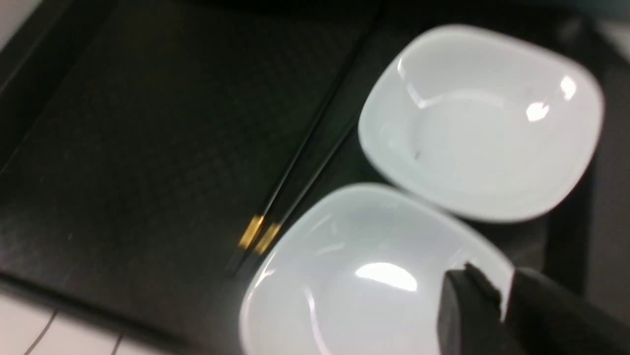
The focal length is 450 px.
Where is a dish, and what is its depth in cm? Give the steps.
Location: (342, 296)
Endpoints: (259, 269), (513, 269)
Apparent size = 513 − 259 = 254 px
Actual size ≈ 13.0 cm
Distance = focal length × actual size ÷ apparent size = 450 × 13.0 ÷ 254 = 23.0 cm
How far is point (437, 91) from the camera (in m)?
0.303
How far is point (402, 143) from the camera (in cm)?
28.6
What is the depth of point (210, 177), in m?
0.305
